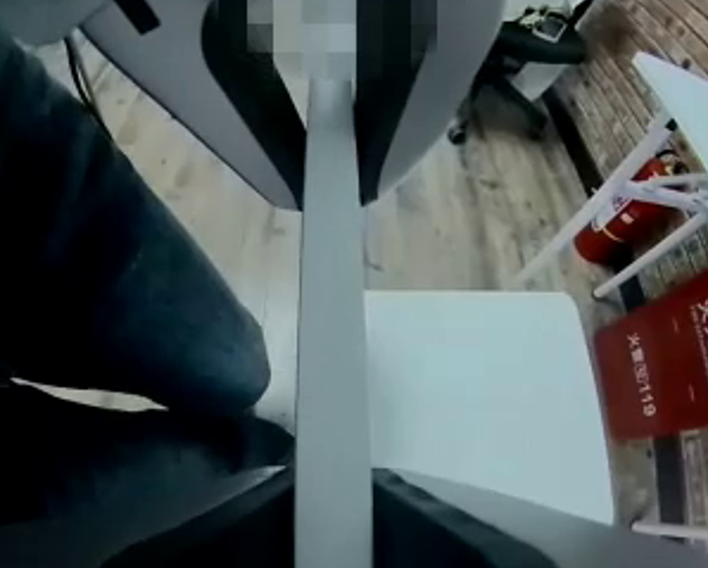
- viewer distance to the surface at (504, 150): 133.4 cm.
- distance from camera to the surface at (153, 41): 7.2 cm.
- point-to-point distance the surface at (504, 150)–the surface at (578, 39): 49.3 cm.
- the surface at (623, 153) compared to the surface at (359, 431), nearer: The surface at (359, 431).
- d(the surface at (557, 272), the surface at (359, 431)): 120.6 cm.
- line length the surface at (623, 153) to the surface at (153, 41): 148.5 cm.
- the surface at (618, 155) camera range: 111.1 cm.
